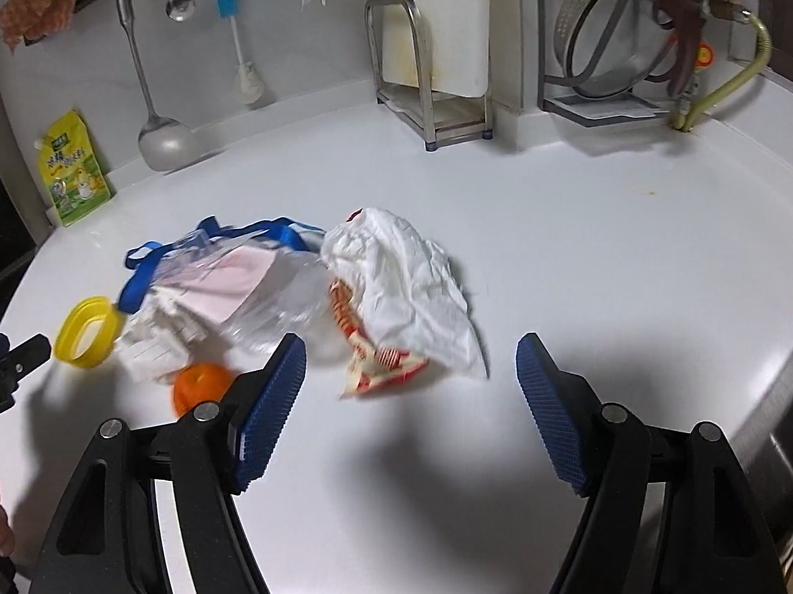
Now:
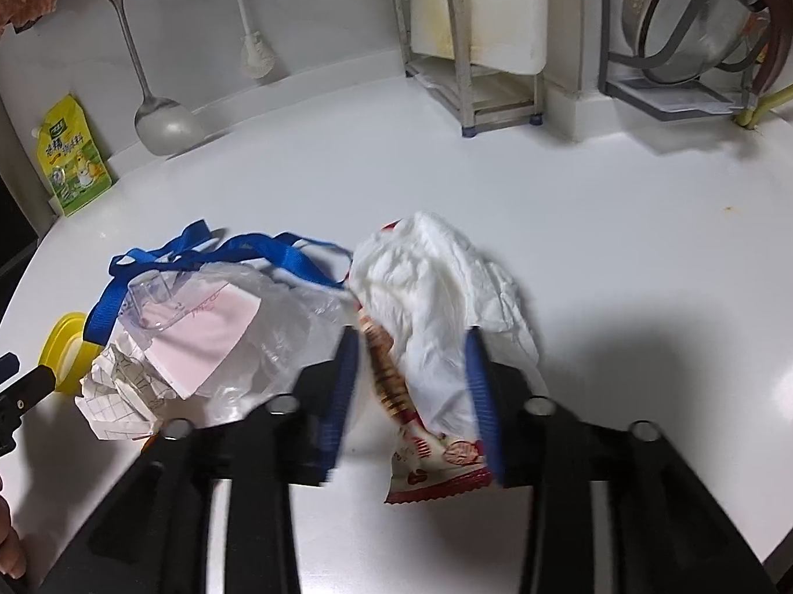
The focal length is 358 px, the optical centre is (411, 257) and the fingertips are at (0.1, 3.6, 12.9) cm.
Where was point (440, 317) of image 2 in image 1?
[384, 274]
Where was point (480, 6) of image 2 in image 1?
[438, 42]
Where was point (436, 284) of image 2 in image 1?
[379, 252]
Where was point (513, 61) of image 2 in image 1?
[462, 87]
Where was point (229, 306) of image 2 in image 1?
[249, 261]
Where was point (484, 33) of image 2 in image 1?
[441, 65]
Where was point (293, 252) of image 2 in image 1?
[288, 230]
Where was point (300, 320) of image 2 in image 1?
[301, 272]
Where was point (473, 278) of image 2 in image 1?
[407, 248]
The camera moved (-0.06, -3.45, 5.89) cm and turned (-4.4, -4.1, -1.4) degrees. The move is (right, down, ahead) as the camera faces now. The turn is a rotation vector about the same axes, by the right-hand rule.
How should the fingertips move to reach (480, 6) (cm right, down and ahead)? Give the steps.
Same point in image 1: (438, 42)
Lens distortion: too large to triangulate
Estimated depth ~ 20.4 cm
Right of the camera ~ 4.9 cm
Down from the camera ~ -17.8 cm
Offset = (right, down, depth) - fingertips = (4.9, -17.8, 20.4) - (0.1, 3.6, 12.9) = (4.8, -21.4, 7.5) cm
Between the fingers? no
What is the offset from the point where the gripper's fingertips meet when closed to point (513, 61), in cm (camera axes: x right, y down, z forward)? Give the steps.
Same point in image 1: (462, 87)
Lens distortion: too large to triangulate
Estimated depth ~ 20.4 cm
Right of the camera ~ 6.8 cm
Down from the camera ~ -12.9 cm
Offset = (right, down, depth) - fingertips = (6.8, -12.9, 20.4) - (0.1, 3.6, 12.9) = (6.7, -16.5, 7.5) cm
Between the fingers? no
